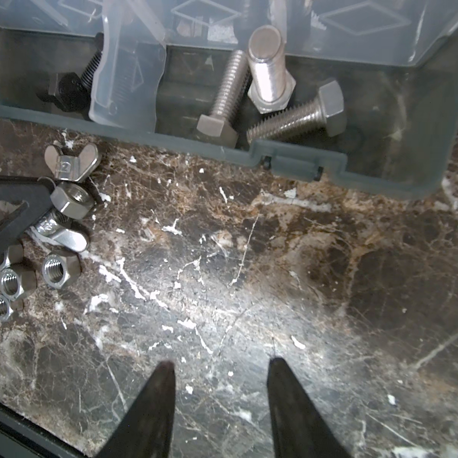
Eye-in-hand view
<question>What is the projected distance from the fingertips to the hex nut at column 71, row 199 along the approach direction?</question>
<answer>The hex nut at column 71, row 199: 4.1in.</answer>
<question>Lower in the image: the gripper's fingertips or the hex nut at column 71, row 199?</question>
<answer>In the image, the gripper's fingertips appear lower than the hex nut at column 71, row 199.</answer>
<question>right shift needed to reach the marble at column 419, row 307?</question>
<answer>Yes</answer>
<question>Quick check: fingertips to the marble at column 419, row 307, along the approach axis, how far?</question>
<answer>Estimated 1.8in.</answer>
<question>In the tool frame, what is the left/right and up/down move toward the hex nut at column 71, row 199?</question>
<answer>It's 3.9in to the left and 1.0in up.</answer>
